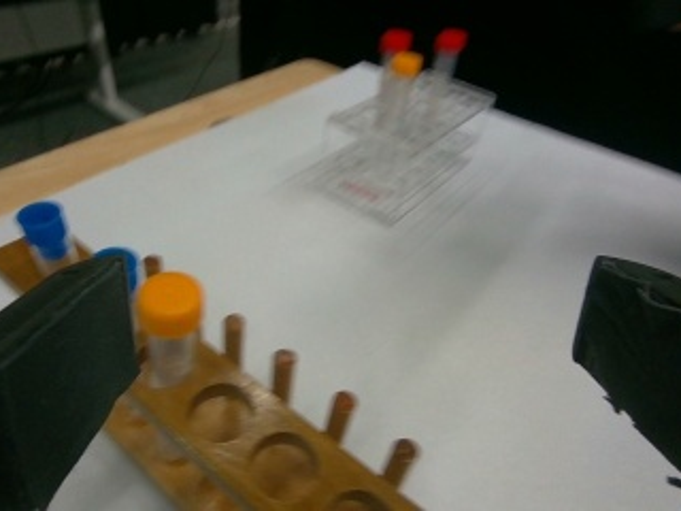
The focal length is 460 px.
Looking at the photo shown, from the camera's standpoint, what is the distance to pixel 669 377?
7.0cm

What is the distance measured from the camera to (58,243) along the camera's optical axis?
17.5cm

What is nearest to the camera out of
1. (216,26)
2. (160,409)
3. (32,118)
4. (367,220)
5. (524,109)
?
(160,409)

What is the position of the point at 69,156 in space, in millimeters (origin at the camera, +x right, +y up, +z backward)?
(-273, 100, -446)

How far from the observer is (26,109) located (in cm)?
164.9

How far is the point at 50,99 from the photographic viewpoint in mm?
1723

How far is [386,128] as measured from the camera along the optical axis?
0.374 m

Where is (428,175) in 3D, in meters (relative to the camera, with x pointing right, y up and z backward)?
(0.085, 0.078, -0.456)

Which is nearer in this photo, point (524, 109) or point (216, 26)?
point (524, 109)

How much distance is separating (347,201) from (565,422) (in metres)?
0.233

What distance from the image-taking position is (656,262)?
0.404 m

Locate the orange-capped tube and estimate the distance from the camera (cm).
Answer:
[171,324], 14.2 cm

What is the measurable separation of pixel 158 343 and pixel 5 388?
0.097 m

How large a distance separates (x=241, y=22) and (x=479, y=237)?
135.2 centimetres

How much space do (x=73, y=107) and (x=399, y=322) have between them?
184.9 cm

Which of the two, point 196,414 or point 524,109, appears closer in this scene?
point 196,414

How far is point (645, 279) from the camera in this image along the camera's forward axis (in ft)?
0.250

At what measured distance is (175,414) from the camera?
157 mm
